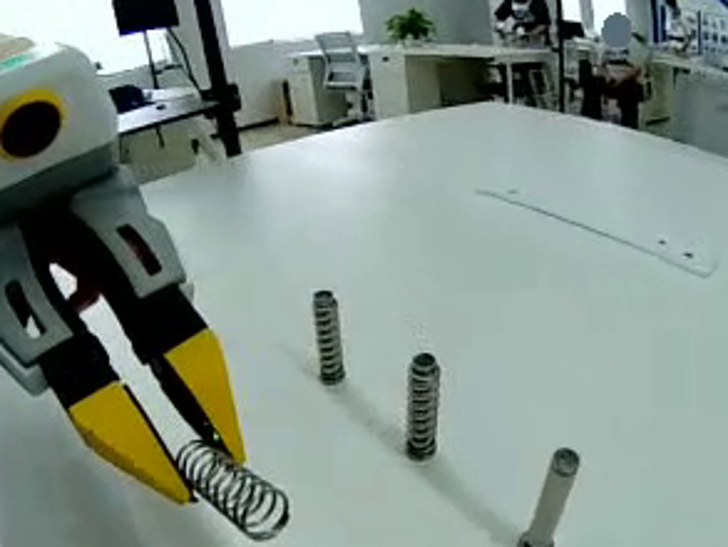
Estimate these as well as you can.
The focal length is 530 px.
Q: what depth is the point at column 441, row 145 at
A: Around 85.1 centimetres
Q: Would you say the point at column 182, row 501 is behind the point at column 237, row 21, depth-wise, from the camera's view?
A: No
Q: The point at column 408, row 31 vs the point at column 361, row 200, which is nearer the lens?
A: The point at column 361, row 200
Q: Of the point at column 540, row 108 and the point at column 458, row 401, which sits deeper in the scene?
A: The point at column 540, row 108
